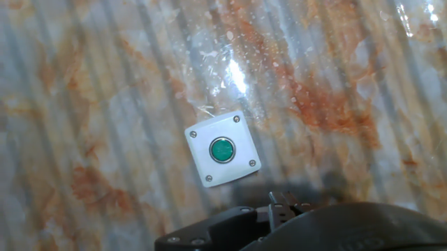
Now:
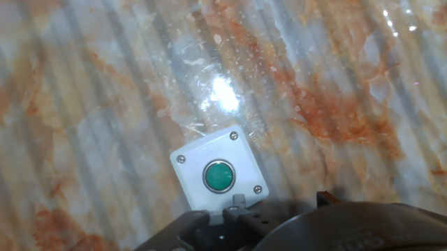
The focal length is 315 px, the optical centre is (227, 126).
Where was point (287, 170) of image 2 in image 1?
[280, 150]
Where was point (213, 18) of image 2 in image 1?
[227, 17]
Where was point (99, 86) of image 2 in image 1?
[129, 69]
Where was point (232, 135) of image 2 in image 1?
[235, 118]
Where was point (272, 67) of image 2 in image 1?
[274, 63]
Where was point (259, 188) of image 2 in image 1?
[253, 162]
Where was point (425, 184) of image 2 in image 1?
[397, 171]
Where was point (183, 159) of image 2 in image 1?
[195, 134]
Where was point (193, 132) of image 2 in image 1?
[204, 112]
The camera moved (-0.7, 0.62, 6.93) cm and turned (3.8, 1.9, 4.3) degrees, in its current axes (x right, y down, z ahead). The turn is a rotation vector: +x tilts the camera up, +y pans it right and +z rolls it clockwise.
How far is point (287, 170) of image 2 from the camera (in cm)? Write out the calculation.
Same point in image 1: (280, 150)
Lens distortion: small
Corrected for the turn = (280, 150) rotated by (-3.8, -1.9, -4.3) degrees = (272, 167)
Shift in x = 272 - 287 = -15 px
Pixels from centre = 272 - 227 = 45 px
Depth = (focal length * move right - pixels from centre * move ahead) / shift = (315 * (-0.7) - 45 * 6.93) / (-15) = (-220.5 - 311.85) / (-15) = -532.35 / (-15) = 35.5 cm
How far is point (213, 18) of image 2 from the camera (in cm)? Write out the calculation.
Same point in image 1: (227, 17)
Lens distortion: small
Corrected for the turn = (227, 17) rotated by (-3.8, -1.9, -4.3) degrees = (209, 40)
Shift in y = 40 - 18 = 22 px
Pixels from centre = 40 - 126 = -86 px
Depth = (focal length * move down - pixels from centre * move ahead) / shift = (315 * 0.62 - (-86) * 6.93) / 22 = (195.3 - (-595.98)) / 22 = 791.28 / 22 = 36.0 cm
